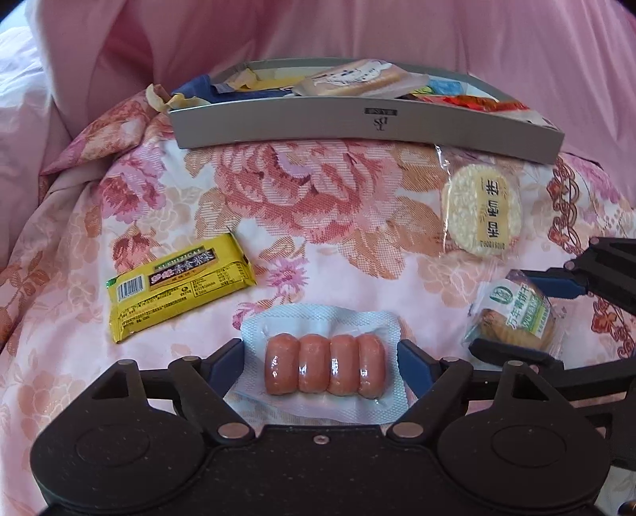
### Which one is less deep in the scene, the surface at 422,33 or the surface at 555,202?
the surface at 555,202

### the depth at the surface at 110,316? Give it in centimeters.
Its depth is about 16.9 cm.

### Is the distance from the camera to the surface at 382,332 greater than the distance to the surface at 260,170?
no

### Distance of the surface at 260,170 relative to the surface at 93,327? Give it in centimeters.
It's about 17.8 cm.

